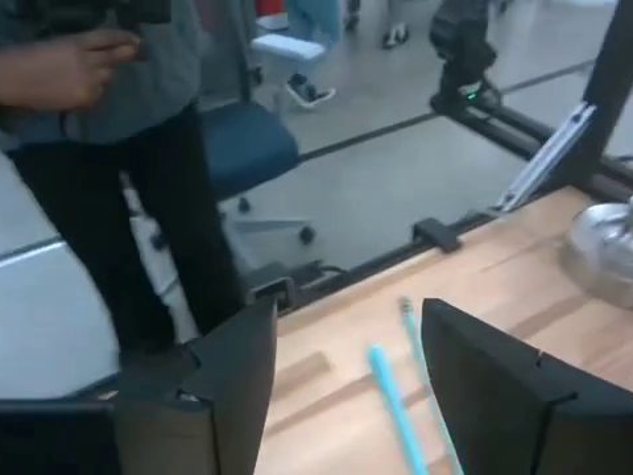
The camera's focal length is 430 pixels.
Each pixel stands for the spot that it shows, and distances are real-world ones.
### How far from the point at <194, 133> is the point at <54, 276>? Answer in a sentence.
Going straight from the point at <54, 276> to the point at <194, 133> covers 50.8 in.

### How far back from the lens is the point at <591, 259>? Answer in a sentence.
The z-distance from the camera to the point at <591, 259> is 17.0 in.

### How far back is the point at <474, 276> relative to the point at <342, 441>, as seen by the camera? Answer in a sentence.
From the viewpoint, the point at <474, 276> is farther than the point at <342, 441> by approximately 4.8 in.

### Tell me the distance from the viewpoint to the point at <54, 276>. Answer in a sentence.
In camera coordinates, the point at <54, 276> has a depth of 67.2 in.

